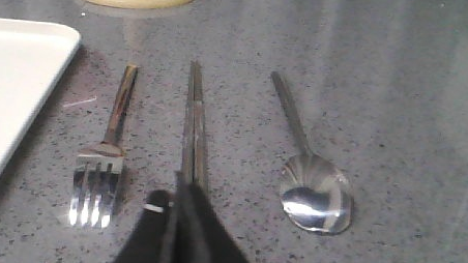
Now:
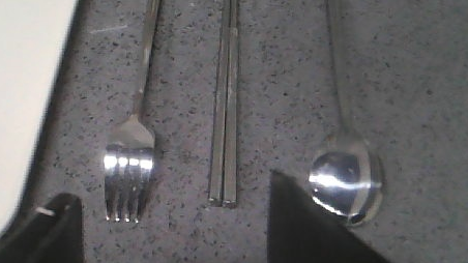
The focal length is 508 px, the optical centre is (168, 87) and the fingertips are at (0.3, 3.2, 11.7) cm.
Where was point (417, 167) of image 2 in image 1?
[383, 192]
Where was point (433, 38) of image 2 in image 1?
[376, 114]
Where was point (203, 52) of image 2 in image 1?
[170, 118]
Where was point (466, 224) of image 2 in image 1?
[442, 233]
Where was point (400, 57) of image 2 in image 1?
[349, 124]
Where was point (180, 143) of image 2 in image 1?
[150, 174]
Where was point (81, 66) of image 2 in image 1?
[55, 124]
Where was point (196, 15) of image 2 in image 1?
[163, 97]
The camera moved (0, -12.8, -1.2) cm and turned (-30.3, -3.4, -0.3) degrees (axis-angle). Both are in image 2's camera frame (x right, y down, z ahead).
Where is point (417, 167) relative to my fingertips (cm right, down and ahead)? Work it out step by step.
In image 1: (383, 192)
Lens distortion: small
Corrected for the turn = (383, 192) rotated by (30.3, 3.4, 0.3) degrees = (428, -84)
Disparity in y = -84 − 167 = -251 px
Pixels from centre = -84 − 87 = -171 px
Depth = (focal length × move down − pixels from centre × move ahead) ÷ disparity = (508 × (-12.8) − (-171) × (-1.2)) ÷ (-251) = (-6502.4 − 205.2) ÷ (-251) = -6707.6 ÷ (-251) = 26.7 cm
Right of the camera ≈ 12.9 cm
Down from the camera ≈ 4.1 cm
Offset = (right, down, depth) − fingertips = (12.9, 4.1, 26.7) − (0.3, 3.2, 11.7) = (12.6, 0.9, 15.0) cm
Would closing now pinch that exact spot? no
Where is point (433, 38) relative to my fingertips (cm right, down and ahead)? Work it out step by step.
In image 1: (376, 114)
Lens distortion: small
Corrected for the turn = (376, 114) rotated by (30.3, 3.4, 0.3) degrees = (442, -177)
Disparity in y = -177 − 38 = -215 px
Pixels from centre = -177 − 87 = -264 px
Depth = (focal length × move down − pixels from centre × move ahead) ÷ disparity = (508 × (-12.8) − (-264) × (-1.2)) ÷ (-215) = (-6502.4 − 316.8) ÷ (-215) = -6819.2 ÷ (-215) = 31.7 cm
Right of the camera ≈ 16.3 cm
Down from the camera ≈ -3.0 cm
Offset = (right, down, depth) − fingertips = (16.3, -3.0, 31.7) − (0.3, 3.2, 11.7) = (16.0, -6.2, 20.0) cm
Would closing now pinch that exact spot? no
